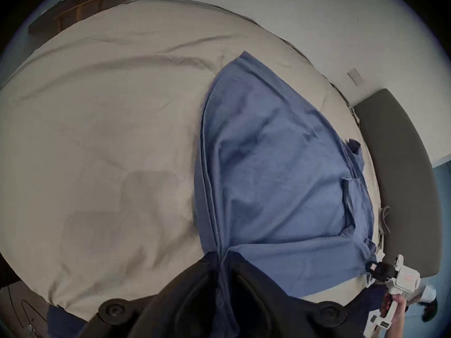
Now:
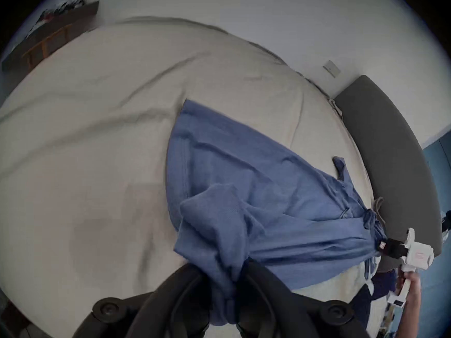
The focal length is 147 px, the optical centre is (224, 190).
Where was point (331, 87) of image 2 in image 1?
[353, 95]
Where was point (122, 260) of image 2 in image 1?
[139, 166]
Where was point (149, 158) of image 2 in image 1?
[190, 88]
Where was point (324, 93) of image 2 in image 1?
[345, 99]
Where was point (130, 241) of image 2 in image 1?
[155, 148]
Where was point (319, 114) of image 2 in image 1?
[340, 112]
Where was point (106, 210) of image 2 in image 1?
[137, 117]
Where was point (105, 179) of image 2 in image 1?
[143, 94]
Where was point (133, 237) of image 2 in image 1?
[159, 146]
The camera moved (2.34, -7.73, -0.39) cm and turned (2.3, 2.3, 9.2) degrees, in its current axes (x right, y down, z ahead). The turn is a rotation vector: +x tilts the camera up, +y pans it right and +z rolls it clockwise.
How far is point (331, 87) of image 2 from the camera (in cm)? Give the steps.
Match in image 1: (353, 95)
Lens distortion: too large to triangulate
Estimated depth: about 89.3 cm
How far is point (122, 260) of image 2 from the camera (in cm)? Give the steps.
Match in image 1: (139, 166)
Lens distortion: too large to triangulate
Estimated depth: about 11.9 cm
